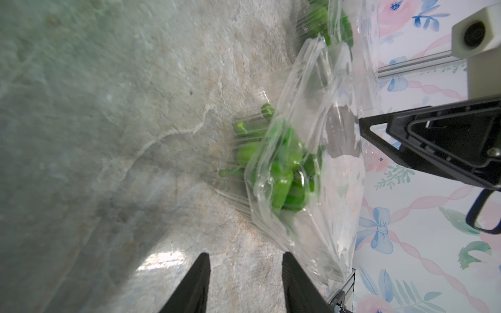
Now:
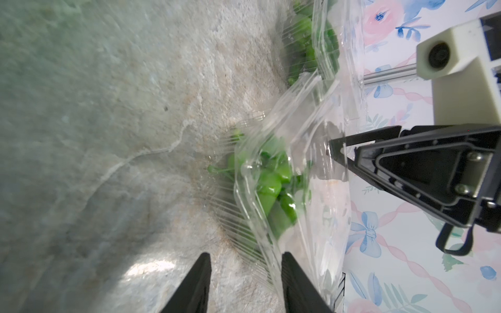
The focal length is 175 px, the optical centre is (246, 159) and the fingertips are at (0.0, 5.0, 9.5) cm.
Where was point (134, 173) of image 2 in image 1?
[164, 151]
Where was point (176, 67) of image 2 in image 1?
[200, 54]
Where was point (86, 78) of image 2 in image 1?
[125, 62]
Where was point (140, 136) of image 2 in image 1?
[169, 117]
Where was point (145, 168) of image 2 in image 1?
[173, 147]
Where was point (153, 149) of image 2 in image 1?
[180, 130]
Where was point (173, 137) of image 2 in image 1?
[197, 120]
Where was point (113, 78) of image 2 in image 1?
[147, 63]
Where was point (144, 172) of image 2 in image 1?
[172, 150]
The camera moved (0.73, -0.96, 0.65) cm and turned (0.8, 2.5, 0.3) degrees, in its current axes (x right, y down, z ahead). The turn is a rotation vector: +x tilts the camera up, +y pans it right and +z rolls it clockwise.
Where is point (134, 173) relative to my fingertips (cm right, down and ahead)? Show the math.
In image 1: (164, 151)
Lens distortion: small
With the camera's turn undone = (164, 151) rotated by (-0.8, -2.5, -0.3) degrees = (154, 154)
Parallax in x = 154 - 134 = 20 px
Pixels from centre = 154 - 246 = -92 px
Depth = (focal length * move right - pixels from centre * move ahead) / parallax = (175 * 0.73 - (-92) * 0.65) / 20 = (127.75 - (-59.8)) / 20 = 187.55 / 20 = 9.4 cm
Right of the camera = (x - centre x) * depth / focal length = (134 - 246) * 9.4 / 175 = -6.0 cm
Down from the camera = (y - centre y) * depth / focal length = (173 - 159) * 9.4 / 175 = 0.8 cm
Offset = (right, down, depth) - fingertips = (-6.0, 0.8, 9.4) - (0.0, 5.0, 9.5) = (-6.0, -4.2, -0.1) cm
Would the fingertips close on that exact spot? no
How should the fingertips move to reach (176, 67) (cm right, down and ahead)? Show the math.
In image 1: (200, 54)
Lens distortion: small
With the camera's turn undone = (200, 54) rotated by (-0.8, -2.5, -0.3) degrees = (192, 56)
Parallax in x = 192 - 176 = 16 px
Pixels from centre = 192 - 246 = -54 px
Depth = (focal length * move right - pixels from centre * move ahead) / parallax = (175 * 0.73 - (-54) * 0.65) / 16 = (127.75 - (-35.1)) / 16 = 162.85 / 16 = 10.2 cm
Right of the camera ≈ -4.1 cm
Down from the camera ≈ -5.0 cm
Offset = (right, down, depth) - fingertips = (-4.1, -5.0, 10.2) - (0.0, 5.0, 9.5) = (-4.1, -10.0, 0.7) cm
Would the fingertips close on that exact spot? no
